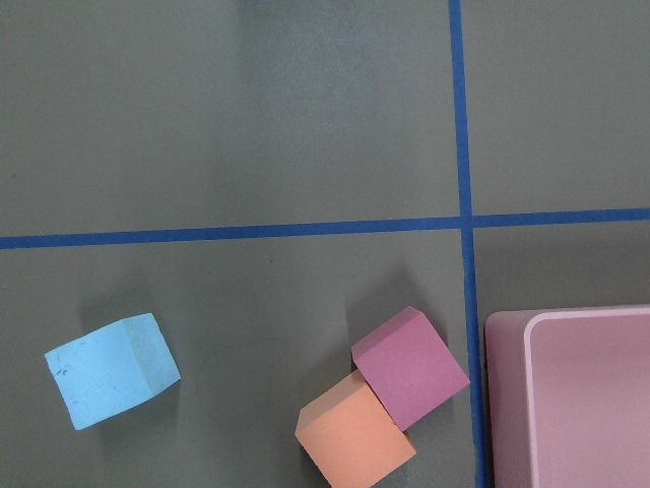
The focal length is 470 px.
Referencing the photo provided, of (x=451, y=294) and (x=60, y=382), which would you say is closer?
(x=60, y=382)

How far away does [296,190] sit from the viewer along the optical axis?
0.39 meters

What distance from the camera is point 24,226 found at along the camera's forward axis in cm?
39.4

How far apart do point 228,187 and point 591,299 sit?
31.6cm

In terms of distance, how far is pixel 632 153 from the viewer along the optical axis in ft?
1.28

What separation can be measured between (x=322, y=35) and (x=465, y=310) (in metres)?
0.26

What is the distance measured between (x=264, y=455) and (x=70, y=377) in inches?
6.34

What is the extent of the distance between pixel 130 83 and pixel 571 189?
1.250 ft

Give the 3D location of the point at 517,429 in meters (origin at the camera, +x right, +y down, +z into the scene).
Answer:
(0.132, 0.129, 0.322)

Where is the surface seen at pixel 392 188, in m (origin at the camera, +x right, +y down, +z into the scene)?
(0.056, -0.045, 0.391)

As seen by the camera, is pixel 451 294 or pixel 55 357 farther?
pixel 451 294

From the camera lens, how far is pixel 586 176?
389 mm

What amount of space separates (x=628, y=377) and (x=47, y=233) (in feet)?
1.63

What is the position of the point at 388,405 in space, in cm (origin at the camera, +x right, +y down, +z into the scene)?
(4.4, 11.3, 32.6)

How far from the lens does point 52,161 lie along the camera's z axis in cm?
39.6

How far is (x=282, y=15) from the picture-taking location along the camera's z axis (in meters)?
0.40

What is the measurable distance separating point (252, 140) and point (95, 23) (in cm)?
17.0

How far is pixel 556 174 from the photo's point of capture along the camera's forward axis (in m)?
0.39

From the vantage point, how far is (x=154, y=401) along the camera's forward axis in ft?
1.26

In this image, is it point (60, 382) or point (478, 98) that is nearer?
point (60, 382)

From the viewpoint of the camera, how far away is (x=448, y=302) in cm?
38.6
